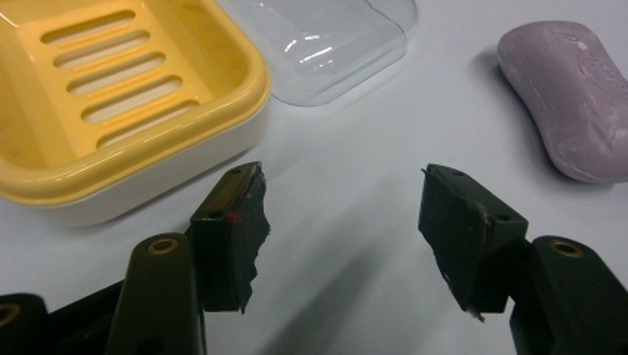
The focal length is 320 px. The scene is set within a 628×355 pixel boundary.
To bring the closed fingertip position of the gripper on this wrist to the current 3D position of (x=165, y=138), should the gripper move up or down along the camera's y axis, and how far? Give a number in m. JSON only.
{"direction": "up", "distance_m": 0.020}

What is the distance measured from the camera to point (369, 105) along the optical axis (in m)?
0.16

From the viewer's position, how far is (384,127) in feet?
0.51

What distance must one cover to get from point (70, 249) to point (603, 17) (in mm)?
344

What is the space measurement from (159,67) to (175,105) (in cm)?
2.4

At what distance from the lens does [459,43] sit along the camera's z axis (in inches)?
7.63

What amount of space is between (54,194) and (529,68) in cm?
20.2

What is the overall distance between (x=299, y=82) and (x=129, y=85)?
78 mm

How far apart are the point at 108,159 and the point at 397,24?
0.17m

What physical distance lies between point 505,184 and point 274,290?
0.377 ft

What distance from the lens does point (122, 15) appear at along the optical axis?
0.16m

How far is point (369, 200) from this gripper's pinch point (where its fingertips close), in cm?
2.7

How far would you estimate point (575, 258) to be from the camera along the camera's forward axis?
0.06 metres

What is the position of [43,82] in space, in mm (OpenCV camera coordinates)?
(-115, -41, 135)

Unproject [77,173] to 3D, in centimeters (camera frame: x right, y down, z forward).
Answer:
(-6.7, -0.1, 9.1)

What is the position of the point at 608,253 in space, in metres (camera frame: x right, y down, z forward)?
(0.126, 0.033, 0.137)

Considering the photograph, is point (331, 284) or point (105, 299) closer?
point (105, 299)

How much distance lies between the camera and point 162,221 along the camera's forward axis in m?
0.12

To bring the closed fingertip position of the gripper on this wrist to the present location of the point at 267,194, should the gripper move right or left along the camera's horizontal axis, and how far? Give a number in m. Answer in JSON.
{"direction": "left", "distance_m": 0.029}

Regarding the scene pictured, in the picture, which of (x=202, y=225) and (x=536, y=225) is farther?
(x=536, y=225)

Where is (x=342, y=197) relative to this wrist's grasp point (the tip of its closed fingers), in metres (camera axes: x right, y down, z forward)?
(0.003, 0.001, 0.023)

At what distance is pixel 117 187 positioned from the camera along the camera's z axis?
10.0 cm

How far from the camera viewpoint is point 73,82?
13.8 cm

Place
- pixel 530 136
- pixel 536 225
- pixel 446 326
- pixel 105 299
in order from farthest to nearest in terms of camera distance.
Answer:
1. pixel 530 136
2. pixel 536 225
3. pixel 446 326
4. pixel 105 299

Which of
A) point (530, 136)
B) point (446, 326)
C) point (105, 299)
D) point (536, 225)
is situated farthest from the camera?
point (530, 136)

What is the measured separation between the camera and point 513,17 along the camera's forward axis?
0.21 m
